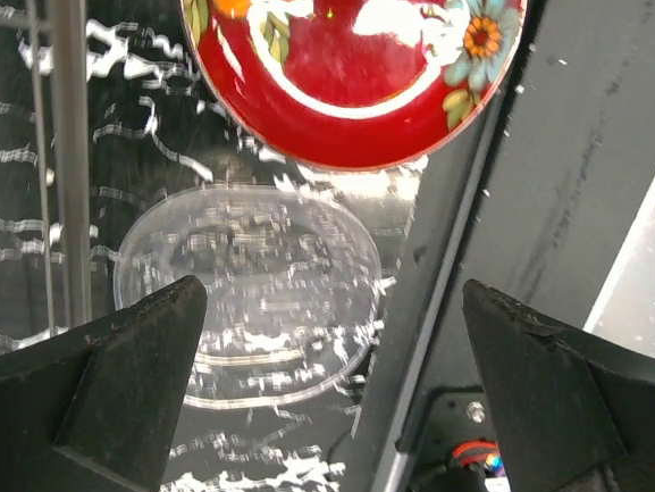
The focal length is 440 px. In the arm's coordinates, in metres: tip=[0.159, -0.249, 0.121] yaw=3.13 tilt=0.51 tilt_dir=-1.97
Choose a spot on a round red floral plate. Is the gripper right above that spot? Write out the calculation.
Round red floral plate: at (354, 60)
Where the gripper would land: (298, 190)
Gap right in the picture ≈ 0.028 m
Gap up in the picture ≈ 0.068 m
Picture right, in the arm's axes = (cos(yaw), sin(yaw)) = (cos(3.13), sin(3.13)) = (-1.000, 0.012)
Picture up, in the arm's axes = (-sin(yaw), cos(yaw)) = (-0.012, -1.000)
Move = gap right · picture right + gap up · picture up = 0.028 · (-1.000, 0.012) + 0.068 · (-0.012, -1.000) = (-0.029, -0.068) m
New position = tip + move = (0.159, -0.249) + (-0.029, -0.068) = (0.130, -0.317) m
Distance to move = √((-0.029)² + (-0.068)²) = 0.074 m
Lined up (within 0.02 m)? 0.074 ≥ 0.02, so no
